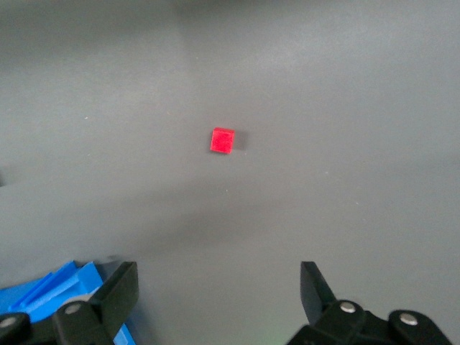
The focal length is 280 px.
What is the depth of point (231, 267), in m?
0.58
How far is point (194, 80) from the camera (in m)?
0.48
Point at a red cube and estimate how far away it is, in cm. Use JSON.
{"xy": [223, 136], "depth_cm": 47.8}
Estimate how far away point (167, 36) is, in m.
0.46
